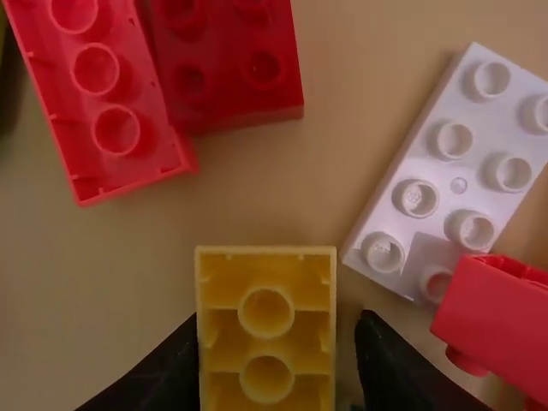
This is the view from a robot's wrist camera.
| range to the spot at (120, 215) | 10.1 centimetres |
| depth reading for the spot at (363, 184) | 9.5 centimetres |
| distance from the white block near (462, 171) to the spot at (363, 184) | 2.5 centimetres |
| the yellow block near (266, 330) z-depth | 7.4 centimetres |
| the spot at (461, 156) distance from viewpoint | 8.3 centimetres |
